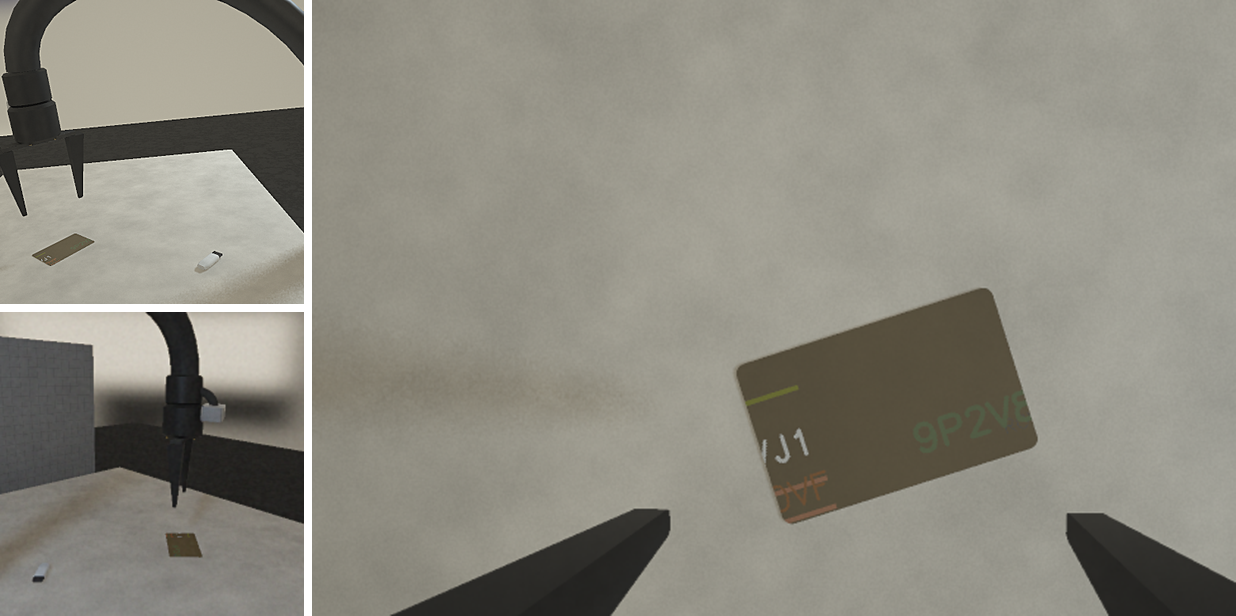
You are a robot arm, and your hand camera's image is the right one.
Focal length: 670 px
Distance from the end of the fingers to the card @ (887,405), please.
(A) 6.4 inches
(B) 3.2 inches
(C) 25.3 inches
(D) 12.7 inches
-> (B)
